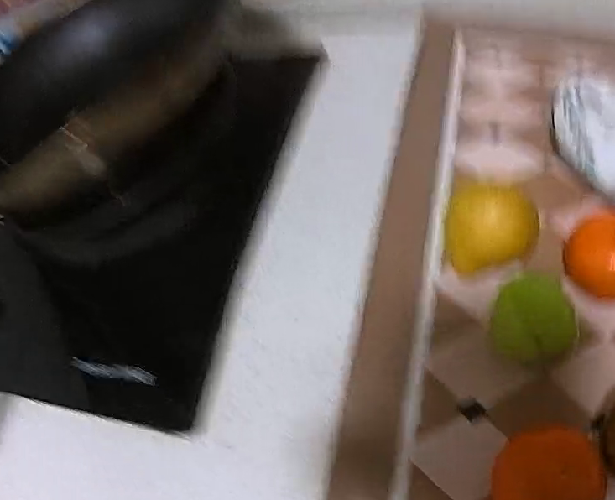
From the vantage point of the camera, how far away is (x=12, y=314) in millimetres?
420

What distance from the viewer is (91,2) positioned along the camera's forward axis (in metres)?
0.472

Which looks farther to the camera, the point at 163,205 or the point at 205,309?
the point at 163,205

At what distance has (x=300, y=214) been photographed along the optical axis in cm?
40.4

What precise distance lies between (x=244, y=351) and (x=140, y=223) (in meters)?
0.167

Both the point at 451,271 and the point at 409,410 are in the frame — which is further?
the point at 451,271

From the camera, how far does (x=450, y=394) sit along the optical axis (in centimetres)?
29.0

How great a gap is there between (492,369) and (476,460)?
59 mm

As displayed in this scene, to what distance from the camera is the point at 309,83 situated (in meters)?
0.501

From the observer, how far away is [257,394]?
0.320m

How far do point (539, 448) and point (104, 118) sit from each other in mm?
316

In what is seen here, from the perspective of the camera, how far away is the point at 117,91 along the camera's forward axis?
30.5 cm

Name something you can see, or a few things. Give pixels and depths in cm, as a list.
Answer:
- black cooktop (153,264): 40.4 cm

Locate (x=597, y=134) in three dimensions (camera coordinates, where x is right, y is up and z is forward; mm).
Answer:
(240, 111, 385)

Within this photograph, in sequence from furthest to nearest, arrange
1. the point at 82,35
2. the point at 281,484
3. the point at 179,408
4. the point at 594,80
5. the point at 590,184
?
the point at 82,35, the point at 594,80, the point at 590,184, the point at 179,408, the point at 281,484

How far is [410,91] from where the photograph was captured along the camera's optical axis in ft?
1.540

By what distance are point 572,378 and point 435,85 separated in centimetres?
31.0

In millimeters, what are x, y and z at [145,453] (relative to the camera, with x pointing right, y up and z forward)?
(-112, -129, 314)
